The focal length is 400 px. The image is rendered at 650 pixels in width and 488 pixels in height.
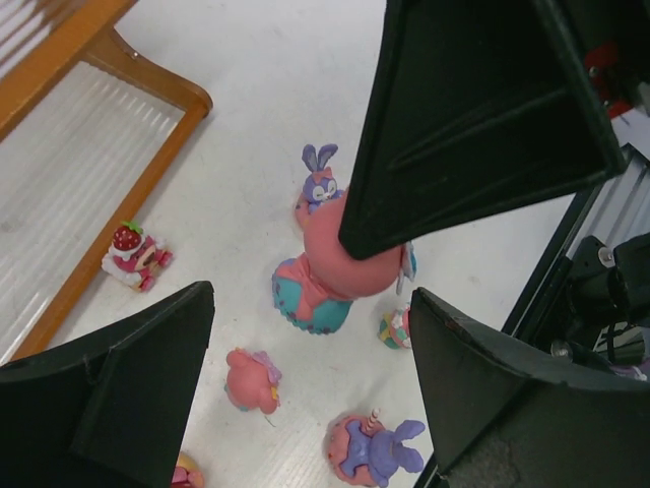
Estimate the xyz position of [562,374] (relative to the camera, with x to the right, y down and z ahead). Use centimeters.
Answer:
(4.3, 2.3, 7.1)

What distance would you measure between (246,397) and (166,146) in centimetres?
25.5

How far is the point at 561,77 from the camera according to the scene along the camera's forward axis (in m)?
0.075

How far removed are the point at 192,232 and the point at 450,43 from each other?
0.353 metres

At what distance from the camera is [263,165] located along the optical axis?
17.58 inches

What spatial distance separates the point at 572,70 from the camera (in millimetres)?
73

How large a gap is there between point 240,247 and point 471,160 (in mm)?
335

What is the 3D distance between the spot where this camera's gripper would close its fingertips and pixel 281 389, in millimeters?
251

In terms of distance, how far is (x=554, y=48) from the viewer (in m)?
0.073

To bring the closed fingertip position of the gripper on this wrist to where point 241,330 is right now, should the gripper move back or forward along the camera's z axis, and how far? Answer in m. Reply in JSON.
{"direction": "forward", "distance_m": 0.230}

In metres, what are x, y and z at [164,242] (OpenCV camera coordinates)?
(-0.144, -0.006, 0.360)

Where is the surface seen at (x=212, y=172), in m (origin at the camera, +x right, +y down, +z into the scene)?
(-0.118, -0.082, 0.427)

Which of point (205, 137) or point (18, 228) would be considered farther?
point (205, 137)

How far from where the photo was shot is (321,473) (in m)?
0.355

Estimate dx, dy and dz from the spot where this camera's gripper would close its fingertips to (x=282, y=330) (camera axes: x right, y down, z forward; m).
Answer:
(-0.034, 0.063, 0.240)

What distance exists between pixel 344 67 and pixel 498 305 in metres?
0.360

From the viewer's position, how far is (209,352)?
36.5cm

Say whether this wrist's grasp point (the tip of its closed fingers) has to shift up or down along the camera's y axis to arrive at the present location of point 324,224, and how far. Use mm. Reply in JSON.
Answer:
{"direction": "up", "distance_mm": 25}

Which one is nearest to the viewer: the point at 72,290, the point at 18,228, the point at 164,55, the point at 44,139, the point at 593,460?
the point at 593,460

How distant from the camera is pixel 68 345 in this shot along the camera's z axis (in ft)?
0.289

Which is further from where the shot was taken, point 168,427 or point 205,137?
point 205,137

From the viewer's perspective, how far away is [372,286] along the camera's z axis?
134mm

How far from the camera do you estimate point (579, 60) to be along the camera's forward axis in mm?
73

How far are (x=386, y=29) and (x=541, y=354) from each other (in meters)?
0.079

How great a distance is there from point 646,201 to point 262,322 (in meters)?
0.609

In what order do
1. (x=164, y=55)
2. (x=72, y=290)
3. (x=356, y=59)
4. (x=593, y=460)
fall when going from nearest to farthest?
1. (x=593, y=460)
2. (x=72, y=290)
3. (x=164, y=55)
4. (x=356, y=59)

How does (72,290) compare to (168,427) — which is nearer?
(168,427)
